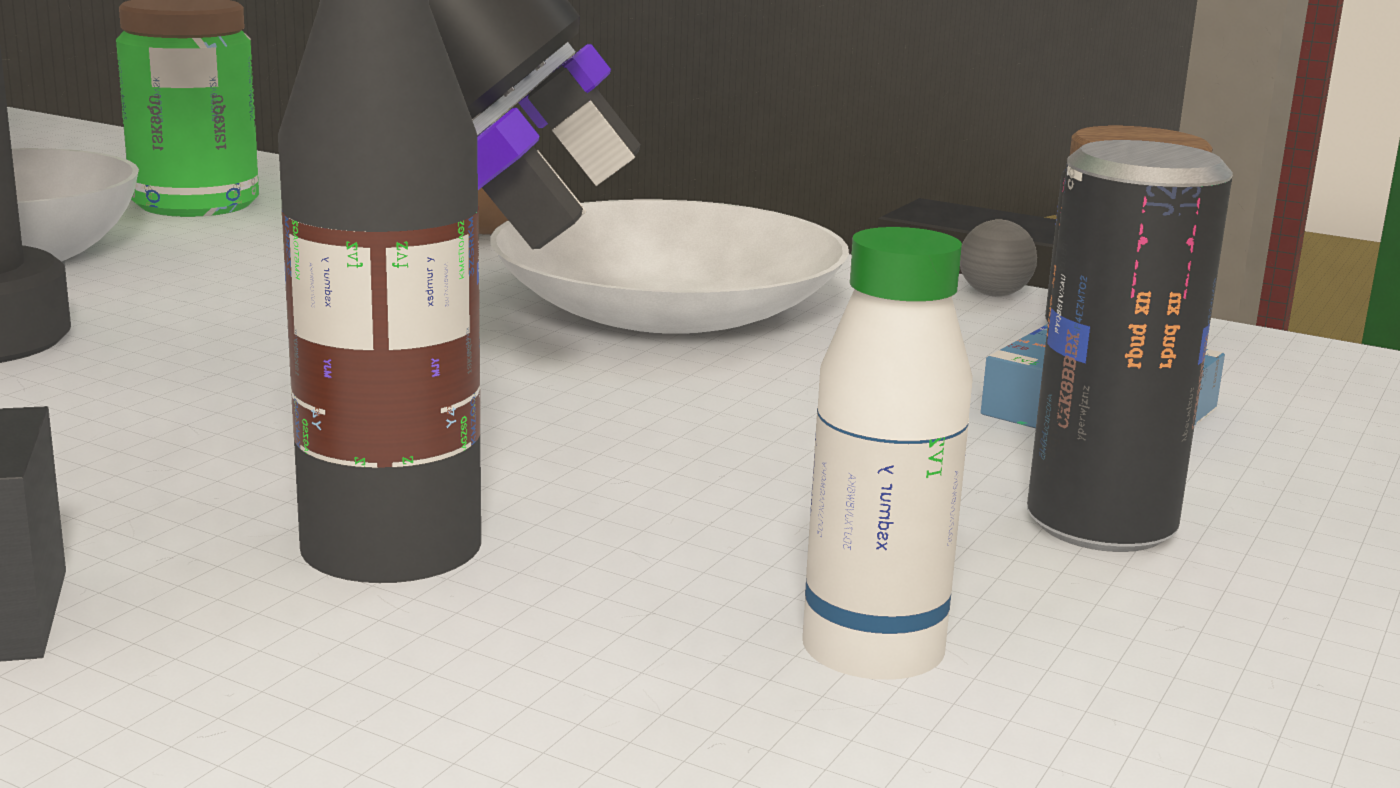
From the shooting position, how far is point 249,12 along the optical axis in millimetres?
3158

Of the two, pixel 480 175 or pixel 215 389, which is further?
pixel 215 389

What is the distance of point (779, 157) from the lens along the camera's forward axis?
13.735 ft

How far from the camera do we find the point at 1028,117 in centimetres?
479.4

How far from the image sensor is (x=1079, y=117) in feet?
16.25

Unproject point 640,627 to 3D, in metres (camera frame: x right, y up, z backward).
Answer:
(-0.018, -0.071, -0.495)

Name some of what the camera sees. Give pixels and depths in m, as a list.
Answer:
- bottle (889, 461): 0.448 m
- bowl (675, 262): 0.857 m

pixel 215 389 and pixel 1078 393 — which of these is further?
pixel 215 389

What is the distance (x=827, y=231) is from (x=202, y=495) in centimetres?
36.7

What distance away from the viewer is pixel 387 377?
493mm

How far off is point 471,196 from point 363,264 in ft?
0.13

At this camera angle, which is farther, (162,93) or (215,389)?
(162,93)

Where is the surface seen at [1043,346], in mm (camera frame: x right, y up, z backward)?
(145, 20, -686)

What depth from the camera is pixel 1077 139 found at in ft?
2.48

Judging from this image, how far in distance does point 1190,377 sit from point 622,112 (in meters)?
3.36

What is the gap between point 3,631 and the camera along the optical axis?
459 millimetres

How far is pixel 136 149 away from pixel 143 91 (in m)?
0.04

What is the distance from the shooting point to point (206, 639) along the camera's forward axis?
47.9 centimetres
